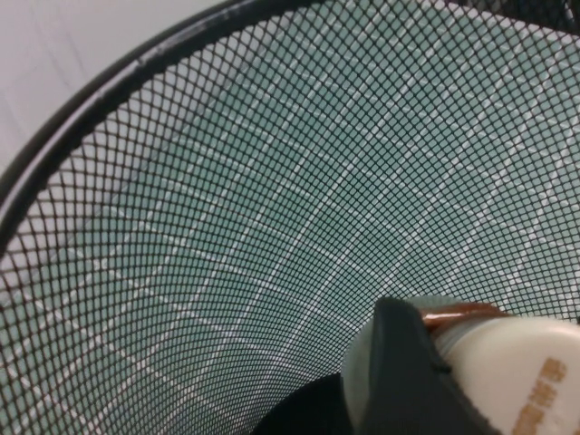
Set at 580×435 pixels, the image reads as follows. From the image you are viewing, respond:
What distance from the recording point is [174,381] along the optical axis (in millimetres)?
384

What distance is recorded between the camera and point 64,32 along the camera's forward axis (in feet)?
1.13

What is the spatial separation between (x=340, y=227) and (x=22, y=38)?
0.26m

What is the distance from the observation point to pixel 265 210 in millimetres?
470

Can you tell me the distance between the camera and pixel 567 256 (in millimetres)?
453

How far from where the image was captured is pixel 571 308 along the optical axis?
405 mm

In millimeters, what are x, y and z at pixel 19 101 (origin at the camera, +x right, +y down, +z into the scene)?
(-162, -75, 336)

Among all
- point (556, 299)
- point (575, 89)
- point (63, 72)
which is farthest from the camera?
point (575, 89)

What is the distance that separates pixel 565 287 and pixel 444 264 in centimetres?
8.9

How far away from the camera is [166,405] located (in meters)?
0.38

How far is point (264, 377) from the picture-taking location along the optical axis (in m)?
0.39

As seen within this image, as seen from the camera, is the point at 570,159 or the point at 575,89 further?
the point at 575,89

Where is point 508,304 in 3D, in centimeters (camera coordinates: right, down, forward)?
(16.4, 5.9, 40.7)

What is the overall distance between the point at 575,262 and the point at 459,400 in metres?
0.40

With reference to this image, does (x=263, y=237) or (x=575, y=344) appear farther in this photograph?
(x=263, y=237)

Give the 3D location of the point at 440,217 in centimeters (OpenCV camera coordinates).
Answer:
(12.9, -0.6, 45.7)

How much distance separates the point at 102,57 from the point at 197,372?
0.23m

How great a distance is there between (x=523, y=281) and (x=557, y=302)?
1.12 inches

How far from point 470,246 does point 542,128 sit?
0.17m

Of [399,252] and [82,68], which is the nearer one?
[82,68]

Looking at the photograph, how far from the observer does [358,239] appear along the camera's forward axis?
0.45 meters

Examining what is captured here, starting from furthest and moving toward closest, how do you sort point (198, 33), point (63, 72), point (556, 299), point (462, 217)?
1. point (462, 217)
2. point (556, 299)
3. point (63, 72)
4. point (198, 33)

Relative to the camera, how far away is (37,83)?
34.2cm
